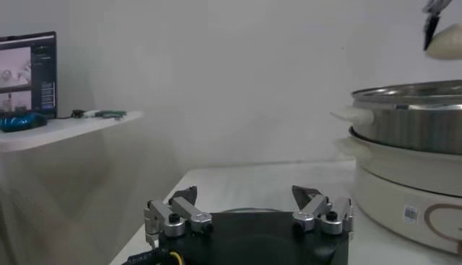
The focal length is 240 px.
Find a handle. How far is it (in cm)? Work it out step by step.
Location: (351, 114)
Edges: (332, 110), (373, 120)
Apparent size = sqrt((373 - 332)**2 + (120 - 110)**2) = 42 px
True size ~ 6.8 cm
Distance = focal length * true size / apparent size = 240 * 6.8 / 42 = 38.9 cm
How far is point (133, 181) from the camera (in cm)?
83.0
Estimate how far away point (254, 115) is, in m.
0.726
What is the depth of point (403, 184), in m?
0.342
